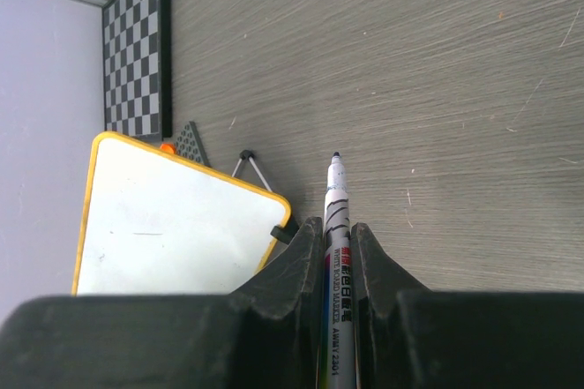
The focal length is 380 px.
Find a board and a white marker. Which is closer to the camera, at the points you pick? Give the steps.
Board: at (171, 221), depth ≈ 42.7 cm
White marker: at (335, 186), depth ≈ 16.0 cm
Depths: 16.0 < 42.7
Closer: white marker
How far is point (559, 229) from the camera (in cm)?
28.1
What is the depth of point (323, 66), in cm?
43.2
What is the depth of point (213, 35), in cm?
58.4
